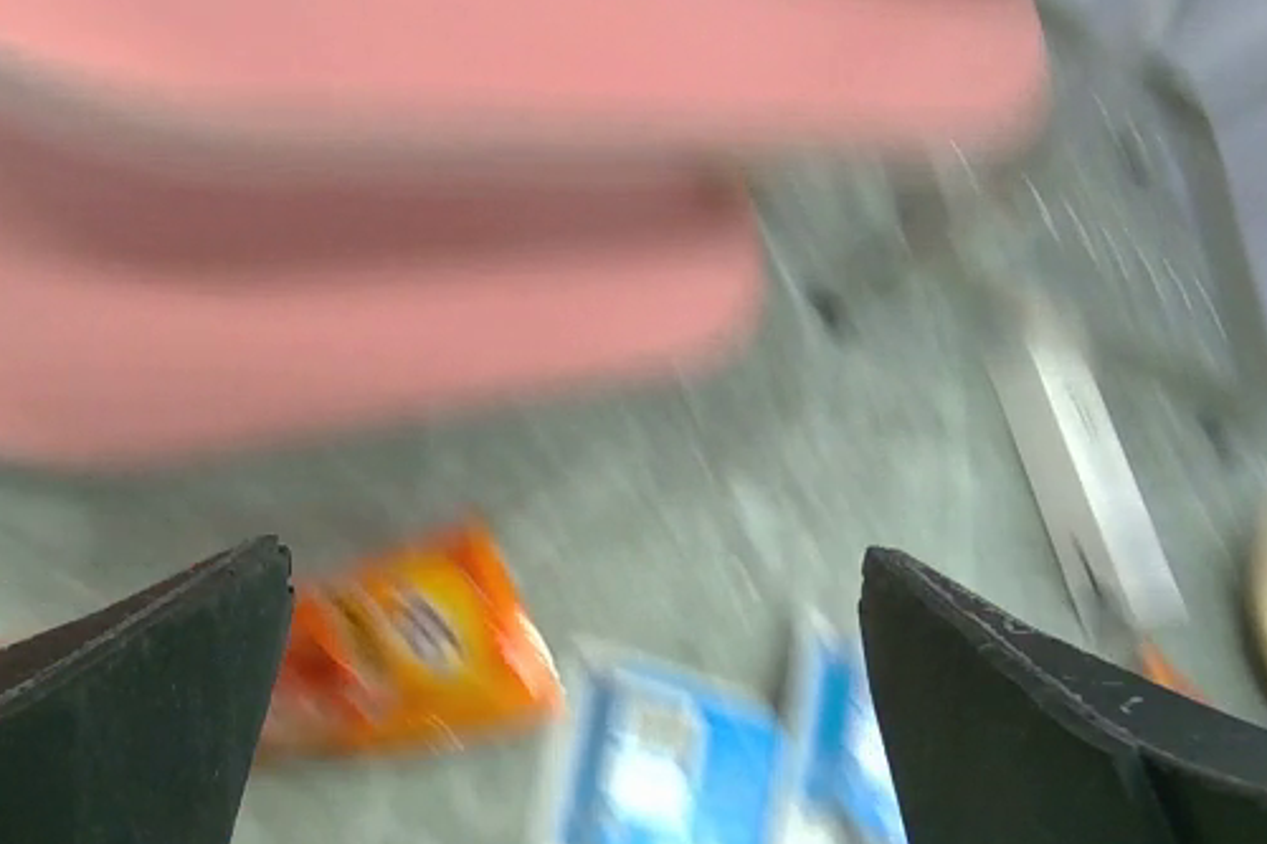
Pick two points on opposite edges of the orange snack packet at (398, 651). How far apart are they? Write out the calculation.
Real span ~ 6.5 cm
Endpoints: (381, 554), (416, 749)
Span in the image = sqrt((416 - 381)**2 + (749 - 554)**2) = 198 px
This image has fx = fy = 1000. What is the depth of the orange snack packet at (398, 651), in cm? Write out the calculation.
Distance = focal length * real span / span in the image = 1000 * 6.5 / 198 = 32.8 cm
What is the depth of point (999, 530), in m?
0.556
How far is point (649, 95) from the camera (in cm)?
23.0
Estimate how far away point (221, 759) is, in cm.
12.3
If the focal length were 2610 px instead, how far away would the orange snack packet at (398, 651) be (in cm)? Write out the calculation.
Distance = focal length * real span / span in the image = 2610 * 6.5 / 198 = 85.7 cm
